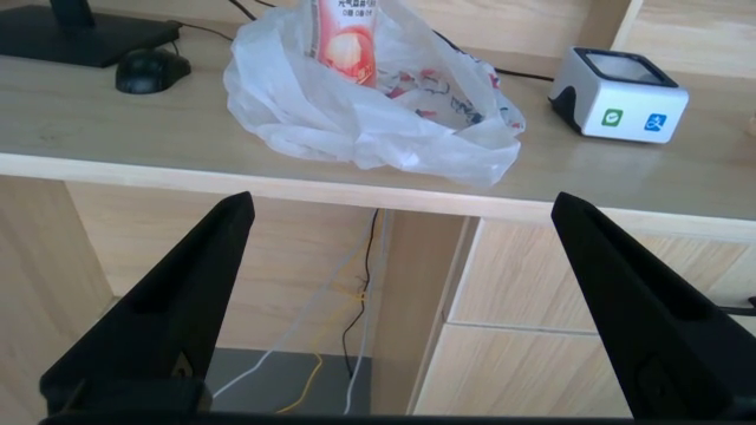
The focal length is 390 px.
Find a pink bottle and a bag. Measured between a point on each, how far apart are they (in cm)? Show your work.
Pink bottle: pixel (352, 53), depth ≈ 35.0 cm
Bag: pixel (434, 124), depth ≈ 23.9 cm
Difference across the image ≈ 10.7 cm
Depth difference = 35.0 − 23.9 = 11.1 cm
Distance = √(difference across the image² + depth difference²) = √(10.7² + 11.1²) = 15.4 cm
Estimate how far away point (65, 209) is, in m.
0.884
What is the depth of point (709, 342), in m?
0.072
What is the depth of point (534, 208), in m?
0.302
